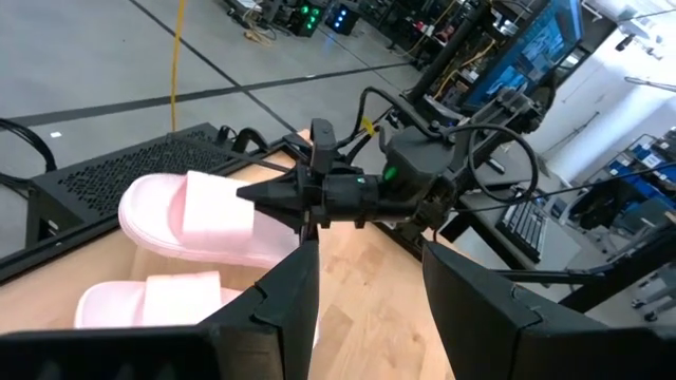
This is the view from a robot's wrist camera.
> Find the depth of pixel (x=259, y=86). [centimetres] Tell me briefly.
Along the camera's viewing axis, pixel (x=259, y=86) is 309.5 cm out.
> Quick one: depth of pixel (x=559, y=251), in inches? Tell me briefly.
Seen from the camera, pixel (x=559, y=251) lies at a depth of 44.1 in.
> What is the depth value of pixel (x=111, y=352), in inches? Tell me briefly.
Pixel (x=111, y=352) has a depth from the camera of 1.4 in.
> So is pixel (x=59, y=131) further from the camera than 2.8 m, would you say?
No
